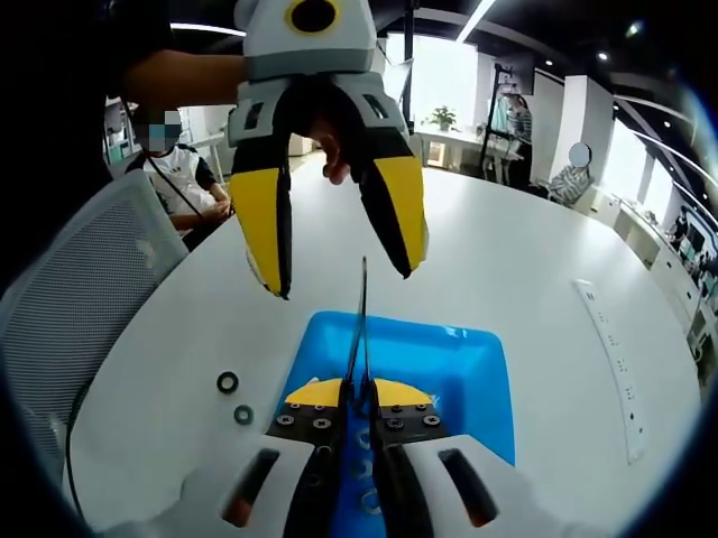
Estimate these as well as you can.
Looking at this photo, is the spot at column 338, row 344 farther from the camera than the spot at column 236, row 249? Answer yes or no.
No.
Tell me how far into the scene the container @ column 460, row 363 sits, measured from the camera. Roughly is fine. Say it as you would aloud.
Fifteen centimetres.
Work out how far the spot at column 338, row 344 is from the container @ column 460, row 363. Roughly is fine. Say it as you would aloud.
Nine centimetres.
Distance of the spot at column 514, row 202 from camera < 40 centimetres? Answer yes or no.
No.
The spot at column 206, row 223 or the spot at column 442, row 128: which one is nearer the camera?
The spot at column 206, row 223.
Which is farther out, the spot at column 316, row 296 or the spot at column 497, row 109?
The spot at column 497, row 109.
